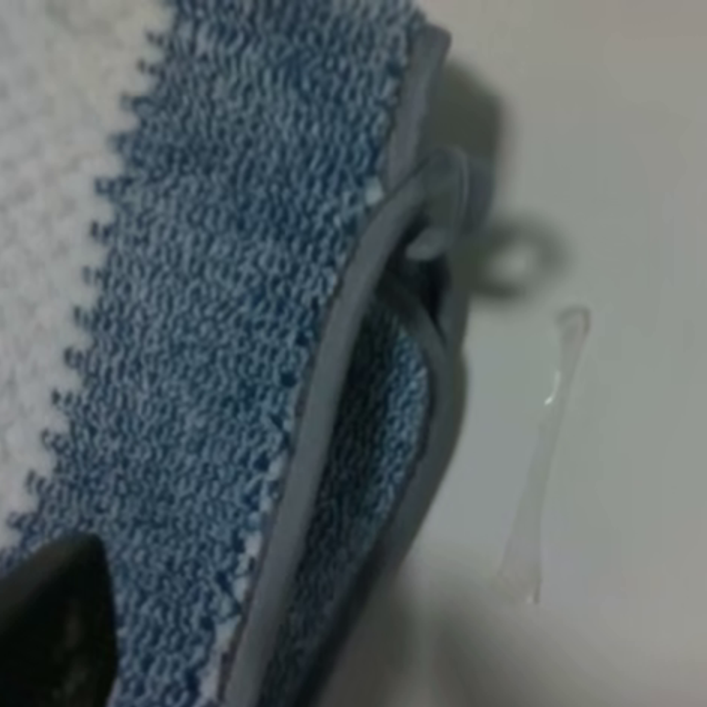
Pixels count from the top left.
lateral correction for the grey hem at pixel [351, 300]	Left
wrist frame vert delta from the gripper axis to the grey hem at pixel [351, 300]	Up 2.0 cm
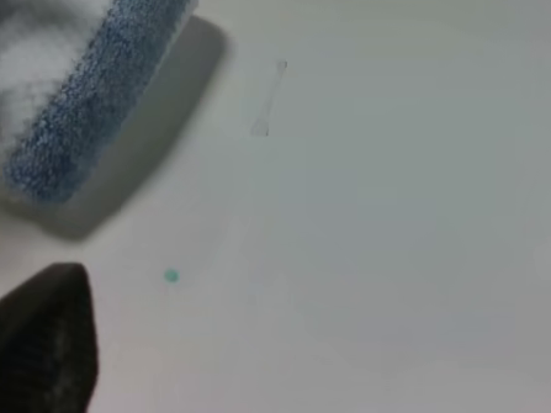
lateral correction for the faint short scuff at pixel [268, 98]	Left
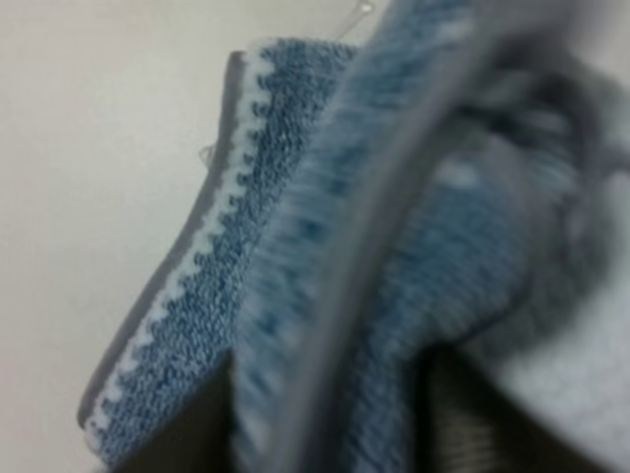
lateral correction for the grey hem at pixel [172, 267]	Left
